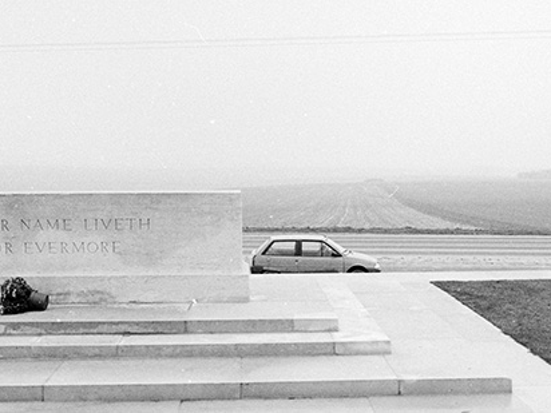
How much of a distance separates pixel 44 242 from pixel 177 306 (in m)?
2.32

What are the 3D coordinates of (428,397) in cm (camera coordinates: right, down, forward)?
(173, 217, 707)

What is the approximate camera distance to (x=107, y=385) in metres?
7.03

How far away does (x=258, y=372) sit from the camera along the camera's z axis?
740 cm

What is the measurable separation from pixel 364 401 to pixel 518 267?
14.2m

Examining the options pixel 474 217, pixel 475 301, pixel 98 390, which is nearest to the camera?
pixel 98 390

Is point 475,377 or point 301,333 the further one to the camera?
point 301,333

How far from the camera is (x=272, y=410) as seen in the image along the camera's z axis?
22.0 ft

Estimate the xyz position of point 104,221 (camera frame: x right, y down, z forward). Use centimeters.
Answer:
(-263, 23, 973)

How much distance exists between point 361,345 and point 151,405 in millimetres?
2752

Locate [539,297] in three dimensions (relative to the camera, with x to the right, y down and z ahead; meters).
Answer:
(5.13, 1.77, 12.08)

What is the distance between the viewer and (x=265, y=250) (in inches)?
597

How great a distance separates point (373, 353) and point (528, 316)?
388cm

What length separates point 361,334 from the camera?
8.33 metres

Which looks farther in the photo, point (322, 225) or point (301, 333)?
point (322, 225)

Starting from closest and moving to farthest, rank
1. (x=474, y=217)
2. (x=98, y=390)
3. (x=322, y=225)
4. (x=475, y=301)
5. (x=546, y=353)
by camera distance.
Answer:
(x=98, y=390) < (x=546, y=353) < (x=475, y=301) < (x=322, y=225) < (x=474, y=217)

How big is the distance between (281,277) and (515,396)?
20.8 feet

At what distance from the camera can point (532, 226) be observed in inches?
1521

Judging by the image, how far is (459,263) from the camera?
780 inches

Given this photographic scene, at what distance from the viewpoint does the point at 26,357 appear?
798 cm

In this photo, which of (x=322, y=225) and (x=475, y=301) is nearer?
(x=475, y=301)

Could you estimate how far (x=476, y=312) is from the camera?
1084 cm

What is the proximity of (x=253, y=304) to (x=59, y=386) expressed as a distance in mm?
3364
